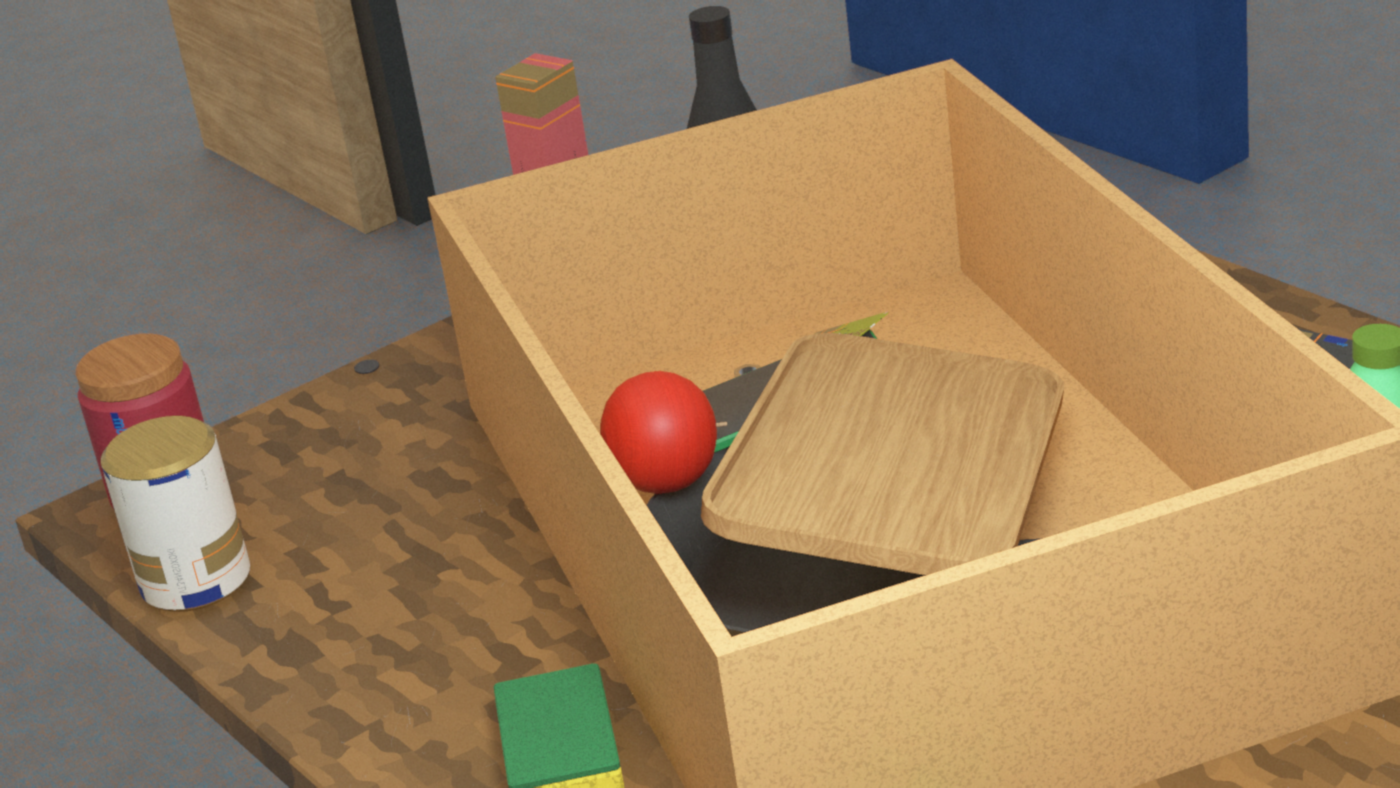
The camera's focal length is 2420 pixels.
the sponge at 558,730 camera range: 138cm
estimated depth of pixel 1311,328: 171cm
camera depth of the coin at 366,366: 183cm
